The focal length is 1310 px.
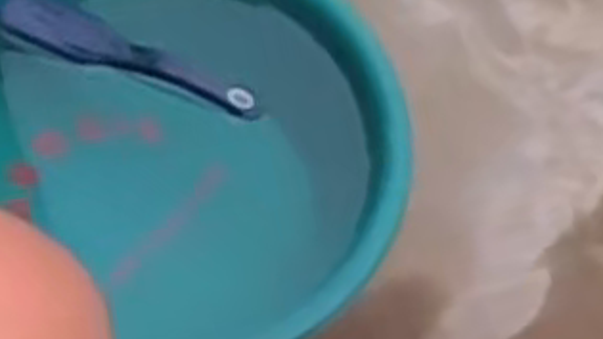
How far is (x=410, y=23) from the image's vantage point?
103.4 cm

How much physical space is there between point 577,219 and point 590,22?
205 mm

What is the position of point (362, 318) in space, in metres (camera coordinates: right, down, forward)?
(0.041, 0.099, 0.872)

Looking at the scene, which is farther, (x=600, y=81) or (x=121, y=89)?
(x=600, y=81)

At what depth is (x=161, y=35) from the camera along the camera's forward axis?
2.877 feet

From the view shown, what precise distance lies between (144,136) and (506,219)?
0.861ft

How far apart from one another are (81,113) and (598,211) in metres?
0.373

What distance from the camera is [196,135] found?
865 mm

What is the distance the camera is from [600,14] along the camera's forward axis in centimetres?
107.5

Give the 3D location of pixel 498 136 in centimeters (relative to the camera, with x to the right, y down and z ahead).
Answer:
(14.7, -2.4, 97.9)

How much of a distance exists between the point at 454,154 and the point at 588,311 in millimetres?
154

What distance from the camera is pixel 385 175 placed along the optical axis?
0.798 metres

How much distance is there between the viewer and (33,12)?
2.899 feet

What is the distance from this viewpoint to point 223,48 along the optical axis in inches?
33.78

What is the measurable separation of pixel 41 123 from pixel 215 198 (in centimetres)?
13.2

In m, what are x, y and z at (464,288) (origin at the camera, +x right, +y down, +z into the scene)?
(0.110, 0.080, 0.891)

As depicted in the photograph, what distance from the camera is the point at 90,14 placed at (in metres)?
0.897

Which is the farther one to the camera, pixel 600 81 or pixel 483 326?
pixel 600 81

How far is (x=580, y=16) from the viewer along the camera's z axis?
3.507ft

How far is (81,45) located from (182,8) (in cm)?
7.3
